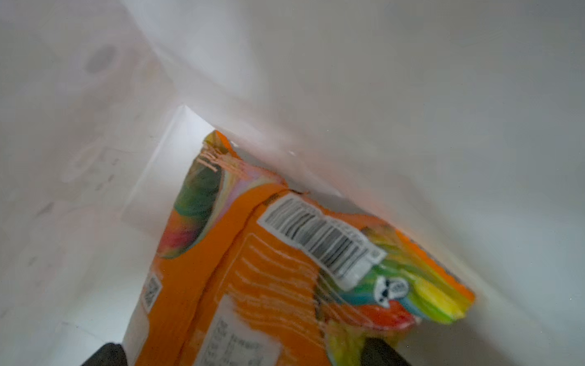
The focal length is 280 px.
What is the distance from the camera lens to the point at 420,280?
9.2 centimetres

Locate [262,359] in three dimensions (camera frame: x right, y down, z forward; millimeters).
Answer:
(-10, 52, 84)

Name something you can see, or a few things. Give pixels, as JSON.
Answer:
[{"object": "orange snack packet", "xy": [243, 285]}]

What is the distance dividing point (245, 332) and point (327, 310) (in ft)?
0.088

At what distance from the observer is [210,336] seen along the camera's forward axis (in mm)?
84

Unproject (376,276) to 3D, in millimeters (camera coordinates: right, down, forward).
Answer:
(25, 27, 91)

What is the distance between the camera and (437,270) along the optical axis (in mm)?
97

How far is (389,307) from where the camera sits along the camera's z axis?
9.0cm

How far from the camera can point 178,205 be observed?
3.87 inches

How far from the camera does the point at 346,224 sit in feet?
0.322

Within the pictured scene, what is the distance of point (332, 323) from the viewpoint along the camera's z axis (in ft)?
0.293

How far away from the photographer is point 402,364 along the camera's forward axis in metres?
0.082
